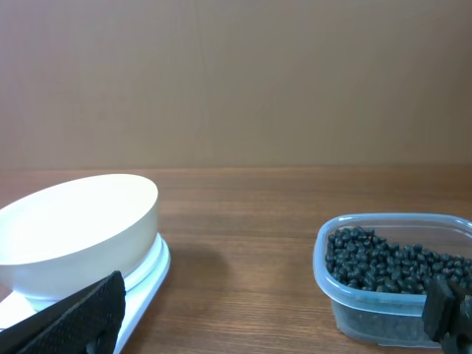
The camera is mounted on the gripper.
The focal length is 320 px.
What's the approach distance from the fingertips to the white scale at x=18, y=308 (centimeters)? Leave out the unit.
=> 16
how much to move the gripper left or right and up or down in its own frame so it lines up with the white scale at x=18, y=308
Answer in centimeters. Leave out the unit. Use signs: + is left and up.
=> 26, -18
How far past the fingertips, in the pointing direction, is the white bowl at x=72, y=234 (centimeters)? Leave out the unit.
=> 24
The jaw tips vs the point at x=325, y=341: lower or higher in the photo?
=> higher
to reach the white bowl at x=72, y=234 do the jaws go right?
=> no
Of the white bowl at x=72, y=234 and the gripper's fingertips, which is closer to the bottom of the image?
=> the gripper's fingertips
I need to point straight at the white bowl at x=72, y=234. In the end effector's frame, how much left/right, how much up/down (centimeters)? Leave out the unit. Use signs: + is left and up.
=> 25, -15
